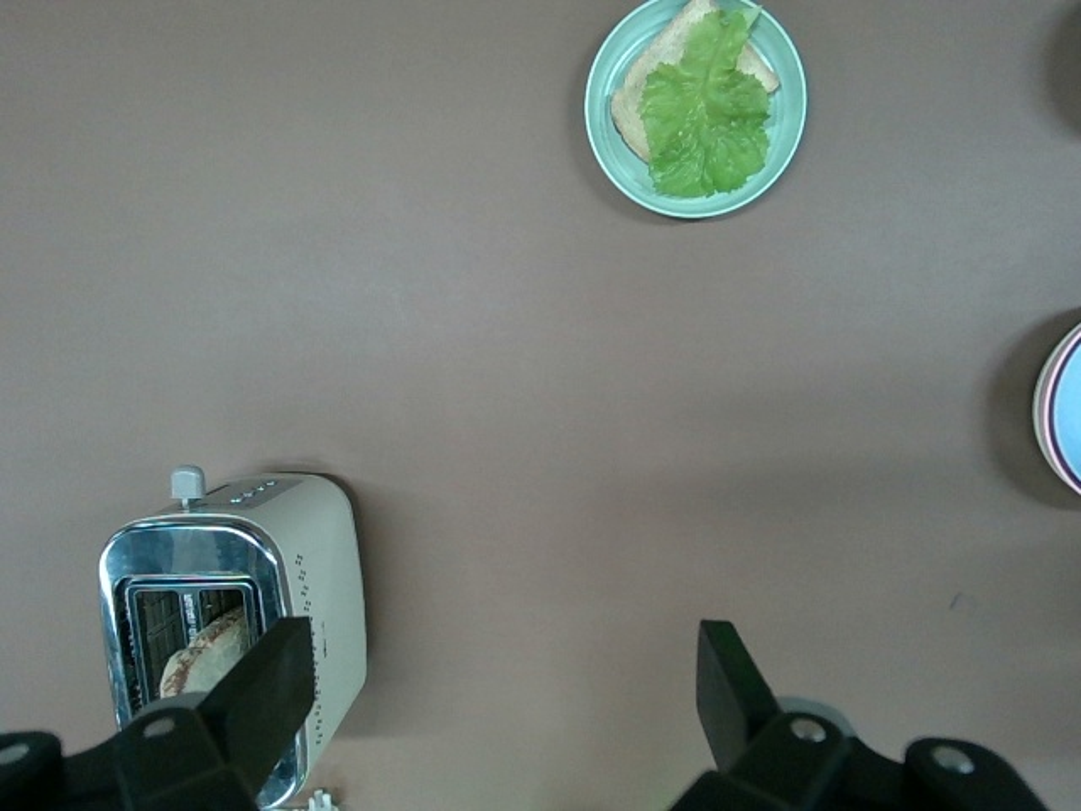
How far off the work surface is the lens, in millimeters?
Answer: About 645 millimetres
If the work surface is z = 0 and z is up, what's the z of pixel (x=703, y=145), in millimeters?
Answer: About 27 millimetres
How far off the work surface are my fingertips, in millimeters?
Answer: About 490 millimetres
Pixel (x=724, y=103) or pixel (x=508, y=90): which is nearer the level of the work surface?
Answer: Pixel (x=508, y=90)
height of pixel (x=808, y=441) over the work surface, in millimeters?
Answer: About 0 millimetres
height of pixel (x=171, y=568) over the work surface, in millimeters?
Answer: About 172 millimetres
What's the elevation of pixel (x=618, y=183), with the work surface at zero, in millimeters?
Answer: About 20 millimetres
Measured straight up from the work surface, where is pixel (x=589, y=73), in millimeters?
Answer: About 19 millimetres
